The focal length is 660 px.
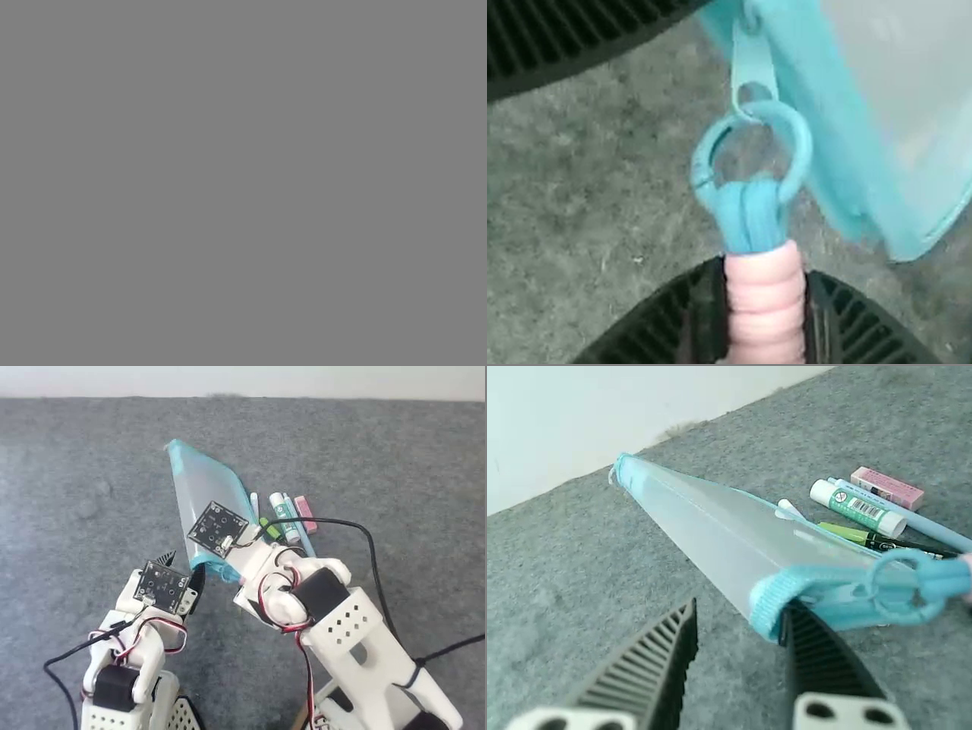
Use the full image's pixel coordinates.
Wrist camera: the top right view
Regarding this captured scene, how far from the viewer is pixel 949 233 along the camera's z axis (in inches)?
9.63

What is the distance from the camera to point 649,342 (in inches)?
4.15

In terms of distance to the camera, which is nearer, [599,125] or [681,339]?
[681,339]

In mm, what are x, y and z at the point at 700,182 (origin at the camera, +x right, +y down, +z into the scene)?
(-5, 0, 126)

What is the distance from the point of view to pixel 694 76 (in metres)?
0.241

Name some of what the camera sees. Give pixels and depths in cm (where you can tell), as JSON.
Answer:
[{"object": "ring", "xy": [800, 151]}, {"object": "pink beads", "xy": [764, 335], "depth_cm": 11.9}]

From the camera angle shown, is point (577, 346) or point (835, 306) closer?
point (835, 306)

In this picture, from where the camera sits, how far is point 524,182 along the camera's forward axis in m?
0.240

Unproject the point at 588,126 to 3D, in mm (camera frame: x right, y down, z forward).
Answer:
(-49, -20, 240)

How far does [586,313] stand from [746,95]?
137mm

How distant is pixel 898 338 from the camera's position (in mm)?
104

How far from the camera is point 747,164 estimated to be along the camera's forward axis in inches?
9.53

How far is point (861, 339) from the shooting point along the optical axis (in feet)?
0.343

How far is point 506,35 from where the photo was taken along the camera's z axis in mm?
103

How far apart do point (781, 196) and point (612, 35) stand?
40mm

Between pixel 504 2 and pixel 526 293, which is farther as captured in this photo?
pixel 526 293

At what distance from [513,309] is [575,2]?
156 mm

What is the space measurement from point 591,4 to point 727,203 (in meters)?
0.041
